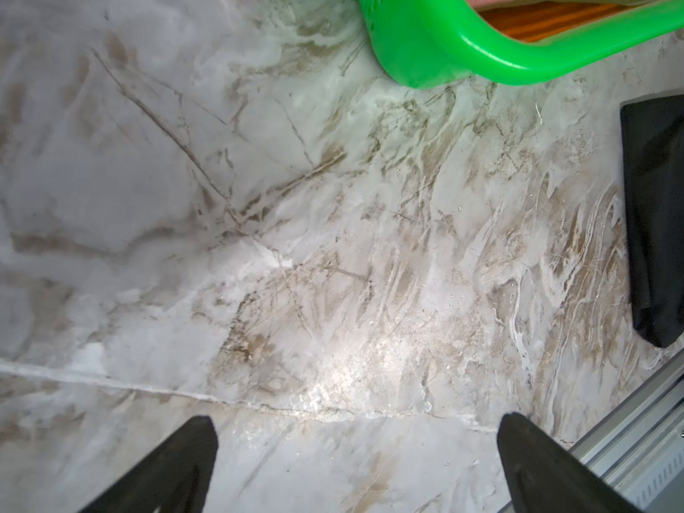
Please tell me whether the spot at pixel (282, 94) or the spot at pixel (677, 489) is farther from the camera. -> spot at pixel (677, 489)
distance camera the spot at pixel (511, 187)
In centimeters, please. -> 23.5
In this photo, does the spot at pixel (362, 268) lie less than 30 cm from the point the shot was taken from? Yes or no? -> Yes
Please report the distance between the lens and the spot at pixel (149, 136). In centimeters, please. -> 16.6
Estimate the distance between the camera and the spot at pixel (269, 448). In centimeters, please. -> 19.2
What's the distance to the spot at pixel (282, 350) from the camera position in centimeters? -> 19.2
